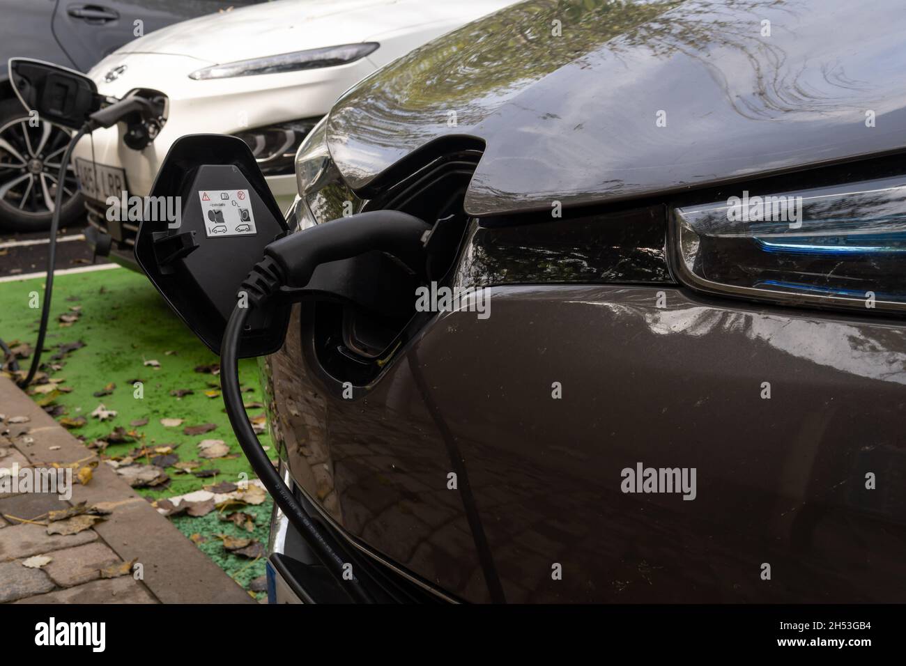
the warning label sticker seen at column 226, row 212 measured width ... 0.2 feet
the warning label sticker seen at column 226, row 212 range from camera ... 4.8 feet
measured depth of the car headlight seen at column 288, row 62 ... 9.4 feet
